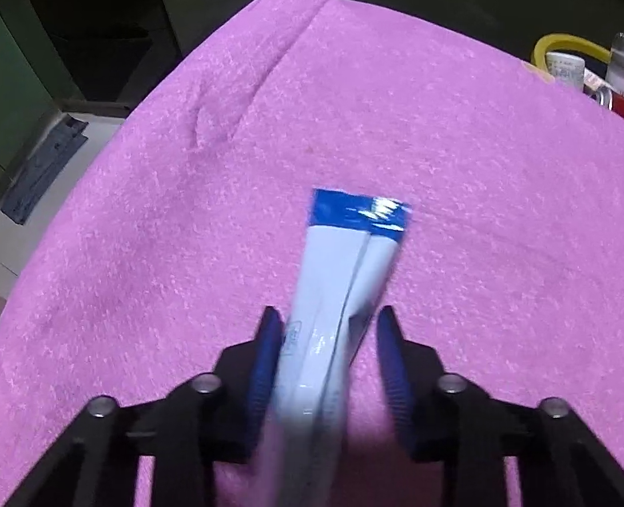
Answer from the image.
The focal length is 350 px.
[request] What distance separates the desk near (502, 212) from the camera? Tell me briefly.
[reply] Roughly 14.0 centimeters.
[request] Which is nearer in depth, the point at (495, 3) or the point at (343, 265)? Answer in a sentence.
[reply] It's the point at (343, 265).
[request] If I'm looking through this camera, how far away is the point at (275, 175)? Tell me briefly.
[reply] Roughly 14.7 centimeters from the viewpoint.
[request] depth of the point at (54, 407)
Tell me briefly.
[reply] Around 10.6 centimeters.
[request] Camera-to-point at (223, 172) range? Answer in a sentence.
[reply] Its depth is about 14.7 centimeters.
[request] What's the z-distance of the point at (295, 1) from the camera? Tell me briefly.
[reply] Somewhere near 18.9 centimeters.
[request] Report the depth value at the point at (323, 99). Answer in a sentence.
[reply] That's 16.3 centimeters.
